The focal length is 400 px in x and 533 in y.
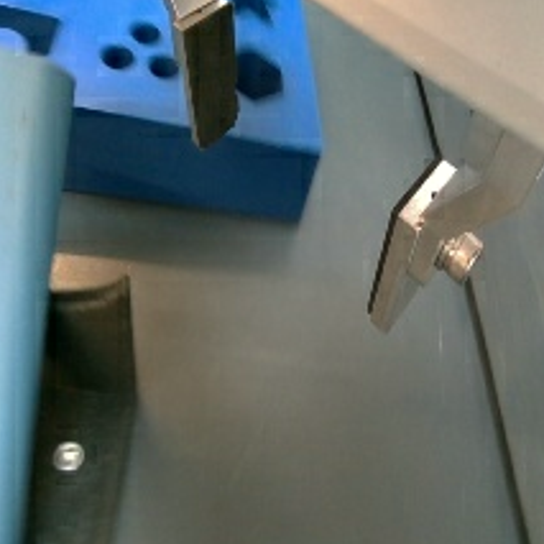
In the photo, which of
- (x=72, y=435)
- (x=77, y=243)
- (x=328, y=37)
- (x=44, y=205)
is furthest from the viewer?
(x=328, y=37)

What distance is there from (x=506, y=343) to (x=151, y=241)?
0.225 m

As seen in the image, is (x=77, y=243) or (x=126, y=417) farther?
(x=77, y=243)

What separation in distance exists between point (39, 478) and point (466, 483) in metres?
0.212

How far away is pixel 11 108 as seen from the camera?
0.125m

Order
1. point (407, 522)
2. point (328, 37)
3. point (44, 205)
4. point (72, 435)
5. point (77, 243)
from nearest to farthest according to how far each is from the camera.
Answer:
point (44, 205)
point (72, 435)
point (407, 522)
point (77, 243)
point (328, 37)

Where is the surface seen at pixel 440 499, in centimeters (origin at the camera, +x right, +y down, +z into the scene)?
(9.0, 9.1, 21.0)

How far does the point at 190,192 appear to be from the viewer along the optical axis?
0.249 metres

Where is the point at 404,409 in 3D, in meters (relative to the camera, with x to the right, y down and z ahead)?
(0.077, 0.060, 0.228)

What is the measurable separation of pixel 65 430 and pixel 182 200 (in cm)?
12.1

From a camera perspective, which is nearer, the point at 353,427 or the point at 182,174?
the point at 353,427

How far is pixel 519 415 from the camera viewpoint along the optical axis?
227mm

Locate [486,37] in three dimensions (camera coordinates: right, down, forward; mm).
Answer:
(34, -28, 63)

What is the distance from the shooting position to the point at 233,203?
25.8 cm

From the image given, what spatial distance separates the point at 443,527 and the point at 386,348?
0.258 ft

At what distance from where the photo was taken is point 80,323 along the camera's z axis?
0.486ft

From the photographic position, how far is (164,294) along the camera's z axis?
8.91 inches

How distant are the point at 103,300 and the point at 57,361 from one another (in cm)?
4.7

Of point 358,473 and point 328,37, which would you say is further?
point 328,37

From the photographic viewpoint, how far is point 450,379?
0.807ft

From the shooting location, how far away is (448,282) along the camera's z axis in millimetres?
283

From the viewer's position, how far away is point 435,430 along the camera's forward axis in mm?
227

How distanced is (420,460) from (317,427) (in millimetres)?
59
